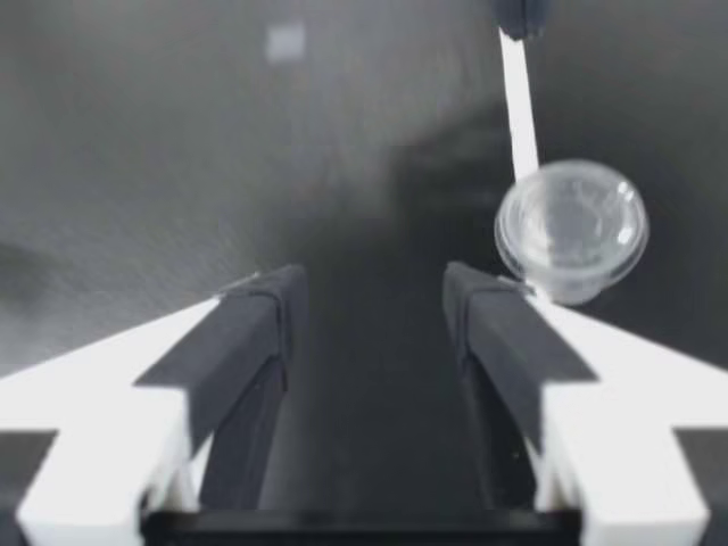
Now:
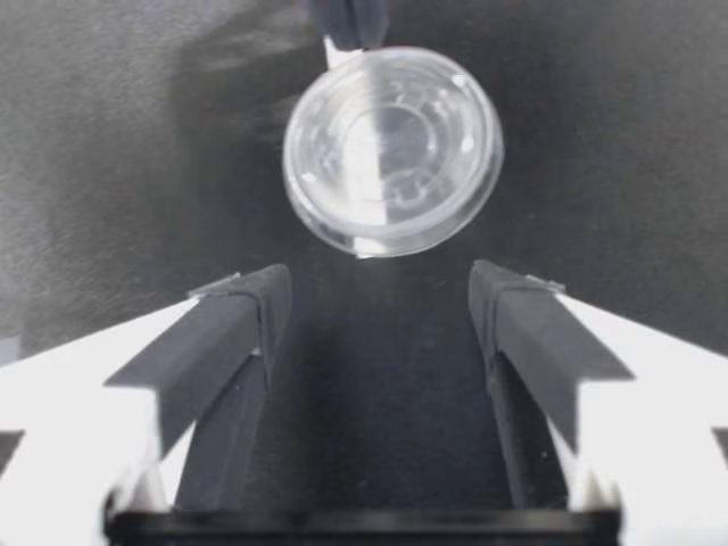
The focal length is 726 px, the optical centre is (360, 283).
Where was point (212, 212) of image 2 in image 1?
[413, 263]
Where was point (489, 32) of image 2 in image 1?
[633, 160]
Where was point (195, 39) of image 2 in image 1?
[408, 142]
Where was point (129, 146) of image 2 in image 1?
[353, 211]
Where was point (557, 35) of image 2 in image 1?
[686, 168]
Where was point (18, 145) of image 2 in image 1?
[269, 201]
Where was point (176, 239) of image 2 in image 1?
[385, 279]
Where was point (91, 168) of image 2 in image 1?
[323, 223]
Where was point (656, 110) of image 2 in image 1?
out of view
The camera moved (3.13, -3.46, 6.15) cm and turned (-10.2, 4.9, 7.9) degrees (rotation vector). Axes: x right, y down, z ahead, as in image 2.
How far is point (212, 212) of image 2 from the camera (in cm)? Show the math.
Same point in image 1: (413, 263)
Lens distortion: small
Corrected for the turn = (413, 263) rotated by (10.2, -4.9, -7.9) degrees = (339, 129)
Parallax in x = 339 - 212 = 127 px
Pixels from centre = 339 - 360 = -21 px
Depth = (focal length * move right - pixels from centre * move ahead) / parallax = (726 * 3.13 - (-21) * 6.15) / 127 = (2272.38 - (-129.15)) / 127 = 2401.53 / 127 = 18.9 cm
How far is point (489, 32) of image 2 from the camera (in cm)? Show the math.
Same point in image 1: (633, 160)
Lens distortion: small
Corrected for the turn = (633, 160) rotated by (10.2, -4.9, -7.9) degrees = (548, -7)
Parallax in x = 548 - 489 = 59 px
Pixels from centre = 548 - 360 = 188 px
Depth = (focal length * move right - pixels from centre * move ahead) / parallax = (726 * 3.13 - 188 * 6.15) / 59 = (2272.38 - 1156.2) / 59 = 1116.18 / 59 = 18.9 cm
